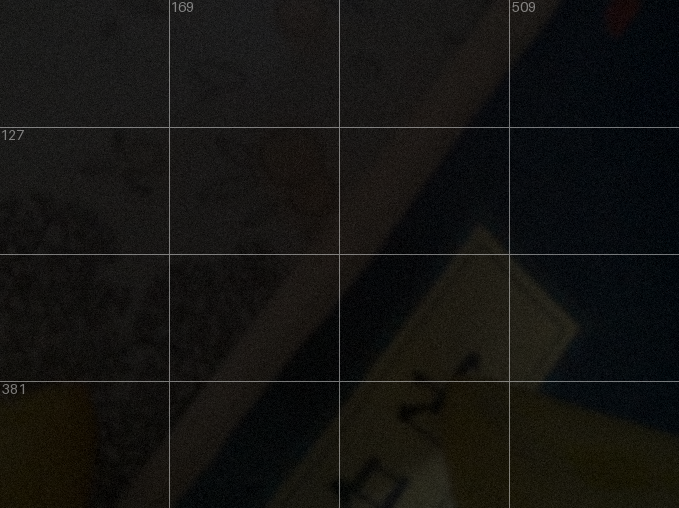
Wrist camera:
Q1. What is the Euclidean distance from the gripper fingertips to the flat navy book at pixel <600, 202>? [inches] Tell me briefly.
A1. The flat navy book at pixel <600, 202> is 2.6 inches away.

